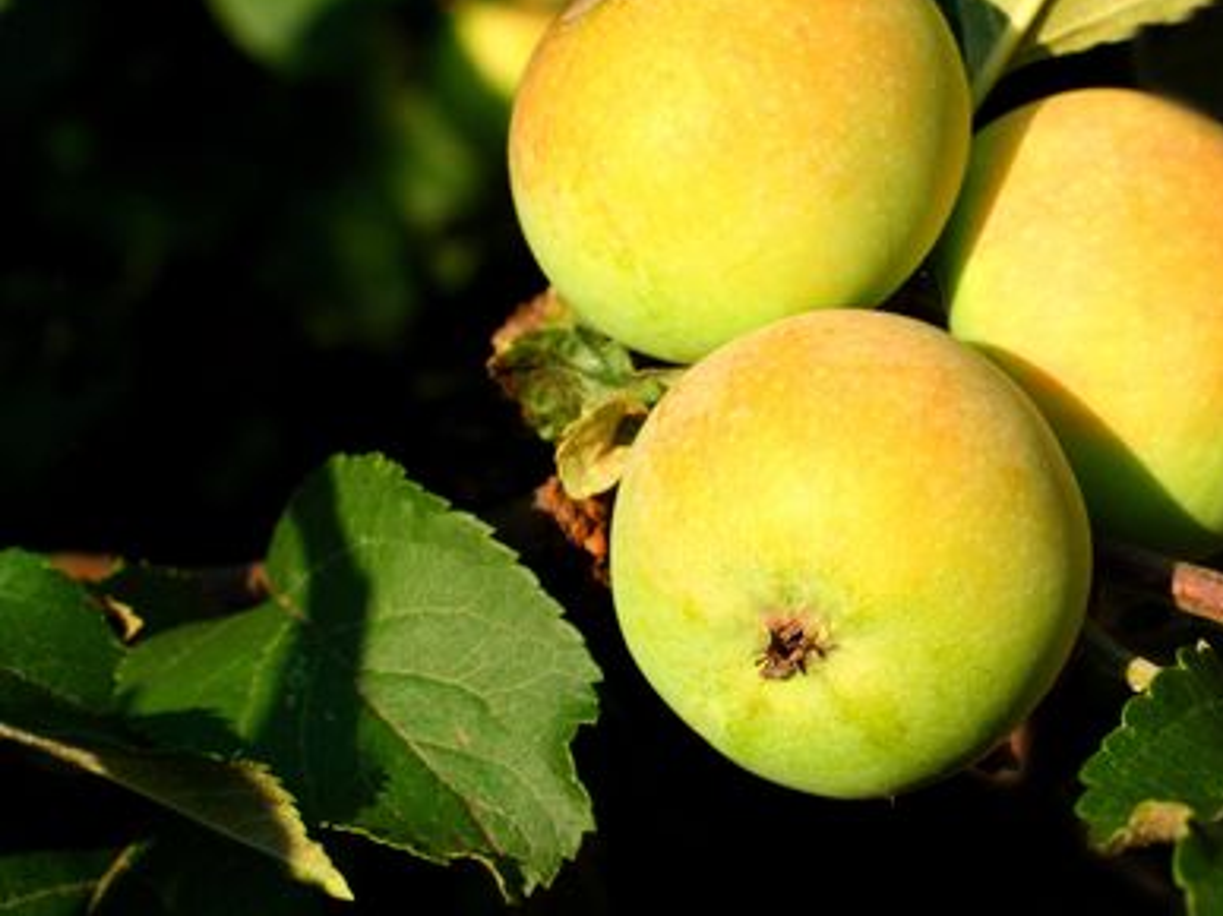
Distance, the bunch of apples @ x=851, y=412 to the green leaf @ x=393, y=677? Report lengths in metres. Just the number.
0.084

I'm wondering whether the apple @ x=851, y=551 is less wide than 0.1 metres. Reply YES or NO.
YES

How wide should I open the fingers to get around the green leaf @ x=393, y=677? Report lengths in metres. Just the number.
0.046

